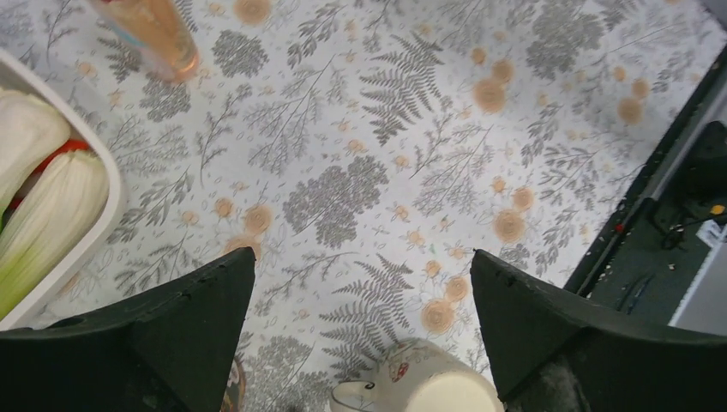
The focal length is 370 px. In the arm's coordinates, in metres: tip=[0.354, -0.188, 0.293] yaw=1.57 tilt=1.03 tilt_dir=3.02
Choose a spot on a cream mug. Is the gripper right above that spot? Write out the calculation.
Cream mug: pixel (425, 382)
Spot straight below the gripper: (316, 261)
Error right in the image ≈ 0.090 m
Error up in the image ≈ -0.105 m
Image right, in the arm's axes = (cos(yaw), sin(yaw)) = (cos(1.57), sin(1.57)) = (0.001, 1.000)
Image up, in the arm's axes = (-sin(yaw), cos(yaw)) = (-1.000, 0.001)
Move = error right × image right + error up × image up = 0.090 × (0.001, 1.000) + (-0.105) × (-1.000, 0.001) = (0.105, 0.090) m
Target = tip + move = (0.354, -0.188) + (0.105, 0.090) = (0.459, -0.098) m
Distance to move = √(0.105² + 0.090²) = 0.138 m
Lined up (within 0.02 m)? 0.138 ≥ 0.02, so no
